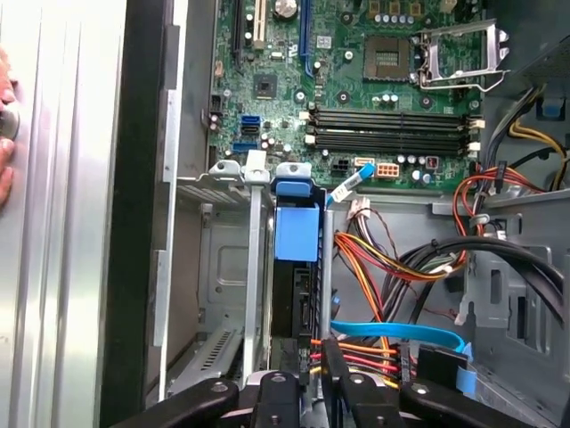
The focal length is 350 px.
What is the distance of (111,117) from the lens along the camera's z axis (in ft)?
1.132

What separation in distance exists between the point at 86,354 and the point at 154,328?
0.230m

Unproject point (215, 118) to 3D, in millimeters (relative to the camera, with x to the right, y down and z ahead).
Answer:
(-62, -89, 313)

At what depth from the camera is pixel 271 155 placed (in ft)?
1.056

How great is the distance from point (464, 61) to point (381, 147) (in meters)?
0.115

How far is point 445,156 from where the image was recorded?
0.320 m

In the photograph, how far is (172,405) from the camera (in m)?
0.094

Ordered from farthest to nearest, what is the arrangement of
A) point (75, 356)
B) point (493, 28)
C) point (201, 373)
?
1. point (75, 356)
2. point (493, 28)
3. point (201, 373)

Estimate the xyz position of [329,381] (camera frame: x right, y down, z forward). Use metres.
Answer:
(0.015, 0.055, 0.119)

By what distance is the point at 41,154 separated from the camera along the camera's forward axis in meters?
0.343

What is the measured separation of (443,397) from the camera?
9.7 centimetres

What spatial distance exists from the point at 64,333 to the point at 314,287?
28.6 centimetres

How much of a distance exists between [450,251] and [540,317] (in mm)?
114

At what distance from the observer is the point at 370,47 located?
12.74 inches

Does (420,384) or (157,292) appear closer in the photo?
(420,384)

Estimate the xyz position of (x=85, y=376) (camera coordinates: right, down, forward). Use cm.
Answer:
(-19.2, 15.3, 33.7)

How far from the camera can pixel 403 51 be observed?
0.323 meters

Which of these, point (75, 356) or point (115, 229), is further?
point (75, 356)

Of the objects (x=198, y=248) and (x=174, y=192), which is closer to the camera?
(x=174, y=192)

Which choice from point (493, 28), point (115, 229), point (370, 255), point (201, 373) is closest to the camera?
point (115, 229)

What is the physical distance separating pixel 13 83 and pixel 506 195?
1.526 feet

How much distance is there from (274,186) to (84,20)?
31.1 cm

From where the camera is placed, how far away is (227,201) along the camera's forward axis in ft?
0.996
